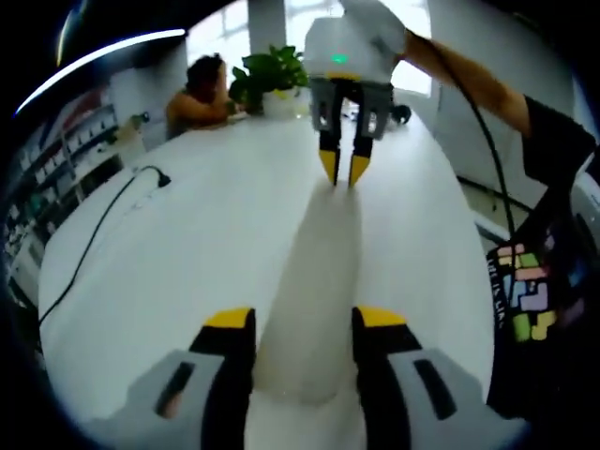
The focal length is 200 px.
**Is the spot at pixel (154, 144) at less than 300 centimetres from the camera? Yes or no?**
yes

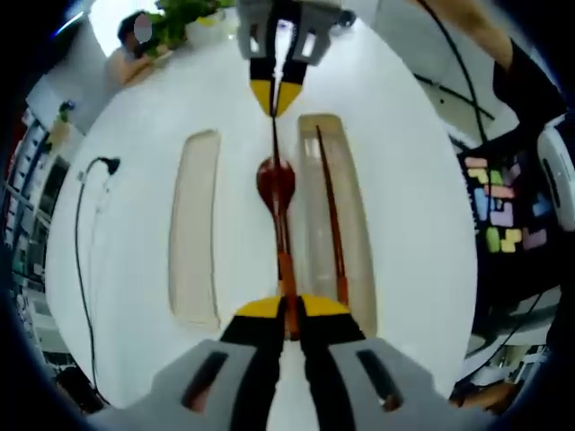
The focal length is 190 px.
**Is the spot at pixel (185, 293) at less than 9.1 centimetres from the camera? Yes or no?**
no

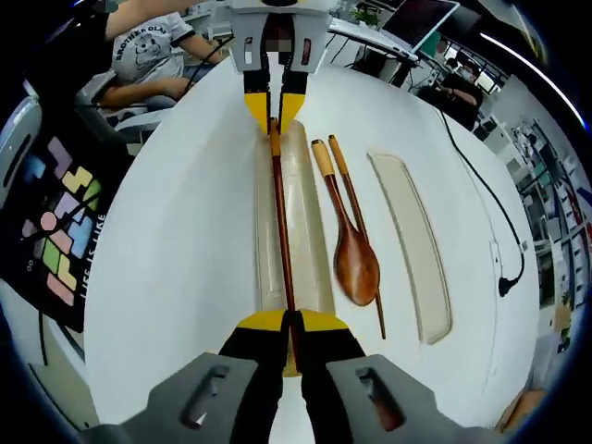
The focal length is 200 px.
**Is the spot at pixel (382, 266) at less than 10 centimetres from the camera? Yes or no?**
no

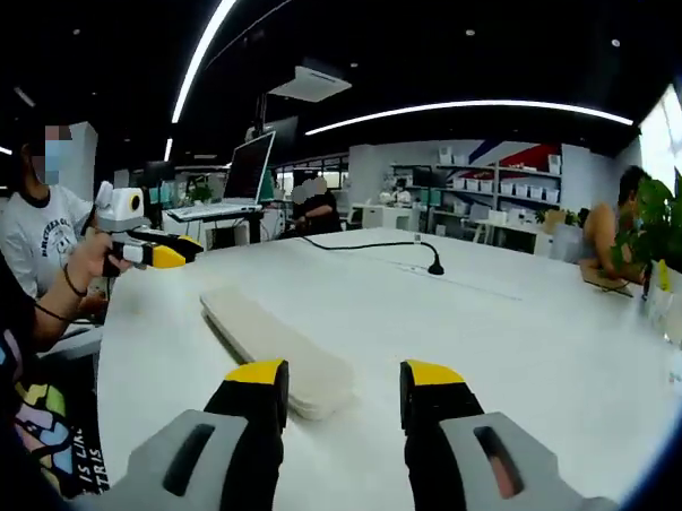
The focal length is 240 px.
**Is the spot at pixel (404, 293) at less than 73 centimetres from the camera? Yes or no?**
yes

